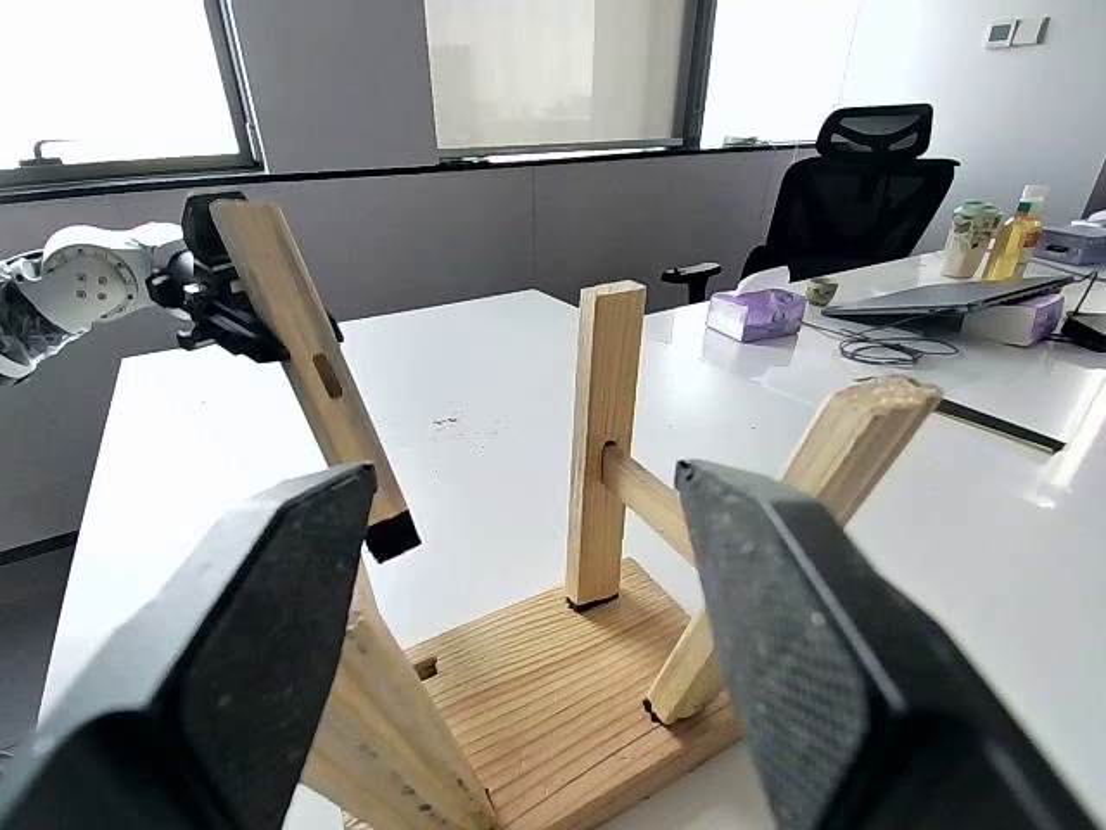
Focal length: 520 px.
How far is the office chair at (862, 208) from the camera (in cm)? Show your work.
Physical size ≈ 43.2 cm
Edges: (795, 165), (917, 243)
Apparent size = √((917 - 795)² + (243 - 165)²) = 145 px
Distance = focal length × physical size / apparent size = 520 × 43.2 / 145 = 154.9 cm
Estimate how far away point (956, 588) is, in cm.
39.4
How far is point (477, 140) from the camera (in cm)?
156.6
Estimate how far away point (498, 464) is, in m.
0.557
